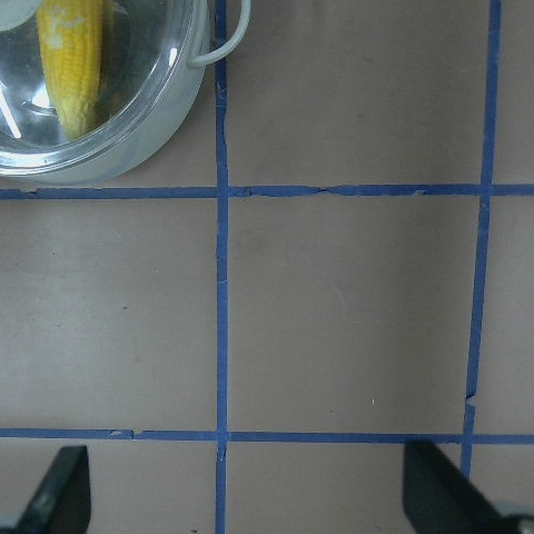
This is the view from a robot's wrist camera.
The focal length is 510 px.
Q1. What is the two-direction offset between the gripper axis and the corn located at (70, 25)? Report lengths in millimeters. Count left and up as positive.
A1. (+110, +213)

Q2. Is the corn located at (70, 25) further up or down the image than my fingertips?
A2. Up

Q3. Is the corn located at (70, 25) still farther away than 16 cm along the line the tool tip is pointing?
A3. Yep

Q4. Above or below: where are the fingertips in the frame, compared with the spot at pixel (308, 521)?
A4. Above

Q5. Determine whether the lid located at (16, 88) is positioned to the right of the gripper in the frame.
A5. Nope

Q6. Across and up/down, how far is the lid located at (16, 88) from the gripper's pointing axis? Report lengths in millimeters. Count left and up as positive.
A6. (+172, +183)

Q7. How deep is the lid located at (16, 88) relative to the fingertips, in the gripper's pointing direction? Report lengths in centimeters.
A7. 29.1

